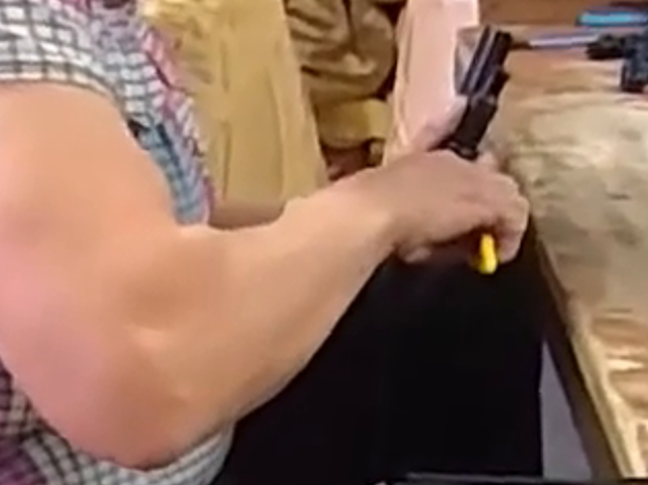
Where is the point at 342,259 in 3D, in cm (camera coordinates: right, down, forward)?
(0.9, 0.8, 66.5)

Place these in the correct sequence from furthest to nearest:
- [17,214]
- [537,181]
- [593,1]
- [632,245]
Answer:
[593,1], [537,181], [632,245], [17,214]

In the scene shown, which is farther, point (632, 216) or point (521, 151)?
point (521, 151)

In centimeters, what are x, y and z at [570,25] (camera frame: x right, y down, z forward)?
(20.2, -17.8, 117.4)

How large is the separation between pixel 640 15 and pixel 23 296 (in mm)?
736

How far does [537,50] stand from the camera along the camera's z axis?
113.0 cm

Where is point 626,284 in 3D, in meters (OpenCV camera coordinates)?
(0.159, 0.022, 0.749)

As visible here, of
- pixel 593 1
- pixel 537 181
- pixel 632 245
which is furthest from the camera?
pixel 593 1

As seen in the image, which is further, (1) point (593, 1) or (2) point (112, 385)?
(1) point (593, 1)

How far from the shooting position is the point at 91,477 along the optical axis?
75.3 centimetres

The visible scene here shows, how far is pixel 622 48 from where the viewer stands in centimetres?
110.3

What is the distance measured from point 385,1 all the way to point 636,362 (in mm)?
1665

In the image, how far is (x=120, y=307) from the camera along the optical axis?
568mm

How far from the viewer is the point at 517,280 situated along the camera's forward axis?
1.01m

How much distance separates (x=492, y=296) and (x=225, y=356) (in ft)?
1.53

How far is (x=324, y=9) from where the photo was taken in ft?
7.43

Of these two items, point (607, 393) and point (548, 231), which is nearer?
point (607, 393)

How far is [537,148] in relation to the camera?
92.9 centimetres

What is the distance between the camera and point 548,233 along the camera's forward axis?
806 mm

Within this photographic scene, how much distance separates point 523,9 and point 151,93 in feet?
1.63

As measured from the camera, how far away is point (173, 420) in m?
0.57

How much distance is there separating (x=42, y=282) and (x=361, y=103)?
1.80 meters

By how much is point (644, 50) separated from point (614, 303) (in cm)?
41.2
